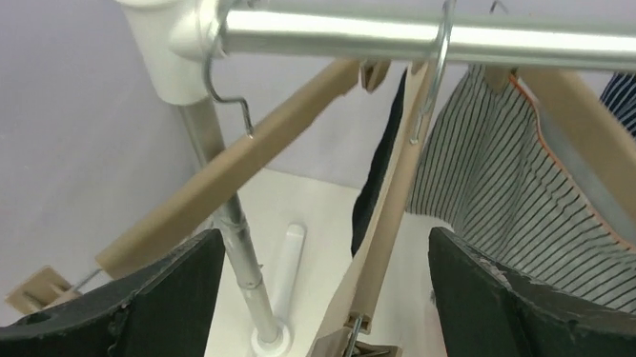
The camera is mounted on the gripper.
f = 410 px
Distance of the grey-and-white striped underwear near (494,185) from the gripper fingertips (cm)? Digits only.
Answer: 26.4
